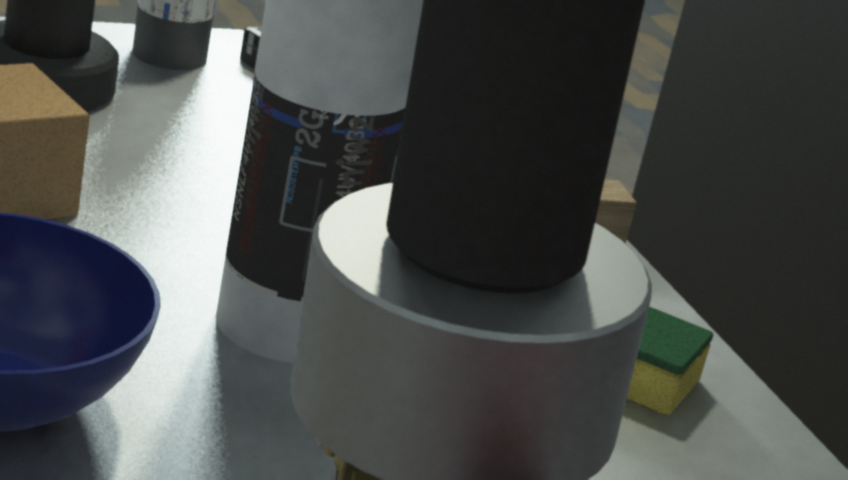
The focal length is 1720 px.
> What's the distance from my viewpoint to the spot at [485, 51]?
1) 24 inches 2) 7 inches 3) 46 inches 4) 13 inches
4
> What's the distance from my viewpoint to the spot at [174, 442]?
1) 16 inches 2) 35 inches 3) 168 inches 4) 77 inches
2
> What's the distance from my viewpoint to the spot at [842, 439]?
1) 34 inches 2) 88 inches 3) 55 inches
3
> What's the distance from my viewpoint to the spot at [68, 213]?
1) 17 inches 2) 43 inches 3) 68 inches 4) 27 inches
2
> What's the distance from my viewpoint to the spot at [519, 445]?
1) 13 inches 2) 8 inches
1
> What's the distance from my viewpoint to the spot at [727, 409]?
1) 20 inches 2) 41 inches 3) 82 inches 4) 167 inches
2
